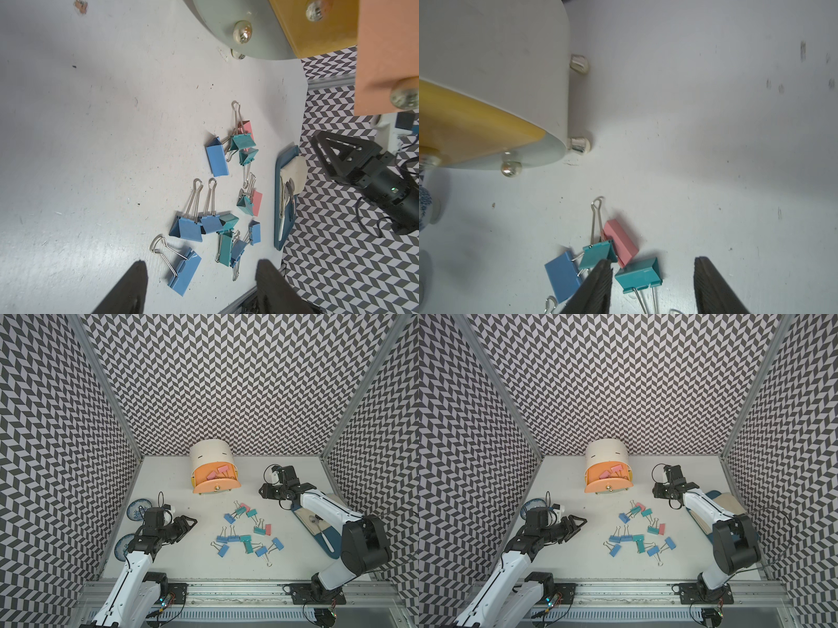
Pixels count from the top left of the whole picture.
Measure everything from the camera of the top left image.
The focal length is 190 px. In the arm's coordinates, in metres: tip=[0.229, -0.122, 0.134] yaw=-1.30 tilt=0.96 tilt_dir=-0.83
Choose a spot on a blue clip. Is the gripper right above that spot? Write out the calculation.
Blue clip: at (183, 271)
Spot straight below the gripper: (89, 210)
Error right in the image ~ 0.113 m
Error up in the image ~ -0.111 m
Image right, in the arm's axes = (cos(yaw), sin(yaw)) = (cos(-1.30), sin(-1.30)) = (0.267, -0.964)
Image up, in the arm's axes = (-sin(yaw), cos(yaw)) = (0.964, 0.267)
Move = error right * image right + error up * image up = 0.113 * (0.267, -0.964) + (-0.111) * (0.964, 0.267) = (-0.077, -0.139) m
Goal = tip + move = (0.229, -0.122) + (-0.077, -0.139) = (0.152, -0.261) m
Distance to move = sqrt((-0.077)**2 + (-0.139)**2) = 0.159 m
Lined up (within 0.02 m)? 0.159 >= 0.02, so no
